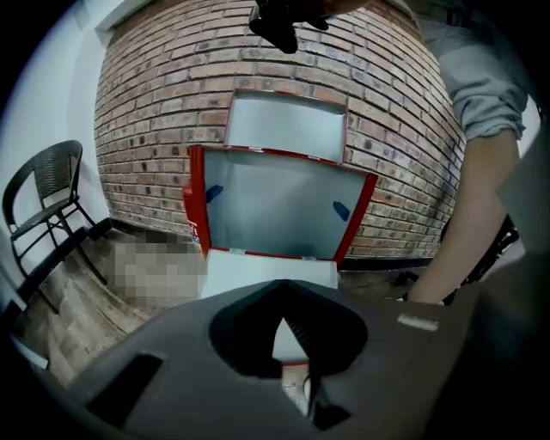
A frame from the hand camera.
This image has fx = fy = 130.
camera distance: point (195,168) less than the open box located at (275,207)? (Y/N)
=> Y.
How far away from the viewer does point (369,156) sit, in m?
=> 0.392 meters.
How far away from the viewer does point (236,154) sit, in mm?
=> 342 millimeters.
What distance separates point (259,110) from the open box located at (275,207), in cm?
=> 31.2 centimeters.
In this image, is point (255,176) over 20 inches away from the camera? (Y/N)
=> N.
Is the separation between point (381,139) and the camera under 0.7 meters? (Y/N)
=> Y.
